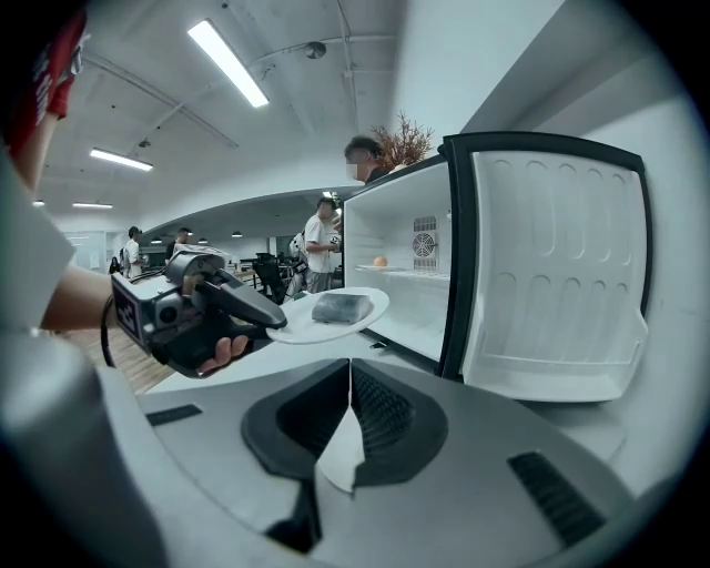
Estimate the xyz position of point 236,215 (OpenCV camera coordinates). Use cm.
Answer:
(-336.9, -184.8, 408.0)

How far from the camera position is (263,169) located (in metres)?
2.493

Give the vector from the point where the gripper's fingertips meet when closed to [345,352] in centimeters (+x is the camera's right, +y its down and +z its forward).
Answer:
(-1.9, 16.1, 36.8)

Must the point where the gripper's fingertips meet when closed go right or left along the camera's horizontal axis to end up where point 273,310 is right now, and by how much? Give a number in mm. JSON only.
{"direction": "left", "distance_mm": 82}

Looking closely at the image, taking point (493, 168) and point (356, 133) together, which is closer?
point (493, 168)

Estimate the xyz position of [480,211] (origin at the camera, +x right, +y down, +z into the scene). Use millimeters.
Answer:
(191, -103, 207)

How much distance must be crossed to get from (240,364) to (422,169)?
669mm

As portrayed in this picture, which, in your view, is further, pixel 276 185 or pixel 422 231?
pixel 276 185

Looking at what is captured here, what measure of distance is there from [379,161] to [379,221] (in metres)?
0.229

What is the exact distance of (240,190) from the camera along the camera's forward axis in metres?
2.574

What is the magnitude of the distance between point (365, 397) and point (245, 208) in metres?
5.409

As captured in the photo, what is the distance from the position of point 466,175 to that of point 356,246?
0.431 m

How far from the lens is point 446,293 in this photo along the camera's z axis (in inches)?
19.86

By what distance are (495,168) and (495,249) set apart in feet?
0.426

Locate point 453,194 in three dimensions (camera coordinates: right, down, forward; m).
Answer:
(0.161, -0.139, 0.233)

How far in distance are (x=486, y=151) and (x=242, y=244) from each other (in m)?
5.417

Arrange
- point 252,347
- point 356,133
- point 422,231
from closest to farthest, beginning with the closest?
1. point 252,347
2. point 422,231
3. point 356,133

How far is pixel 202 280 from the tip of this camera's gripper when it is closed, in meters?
0.172

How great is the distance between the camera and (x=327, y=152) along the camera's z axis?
2409 millimetres

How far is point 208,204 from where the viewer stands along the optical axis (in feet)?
8.671

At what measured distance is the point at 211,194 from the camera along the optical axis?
8.528ft

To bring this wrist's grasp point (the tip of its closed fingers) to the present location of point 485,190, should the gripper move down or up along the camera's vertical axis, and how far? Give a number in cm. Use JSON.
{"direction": "up", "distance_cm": 18.9}

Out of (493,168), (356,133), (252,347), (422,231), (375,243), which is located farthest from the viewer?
(356,133)

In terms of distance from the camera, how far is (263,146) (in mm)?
2411

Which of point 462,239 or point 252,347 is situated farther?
point 462,239

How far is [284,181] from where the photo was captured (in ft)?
8.270

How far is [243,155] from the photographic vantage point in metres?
2.446
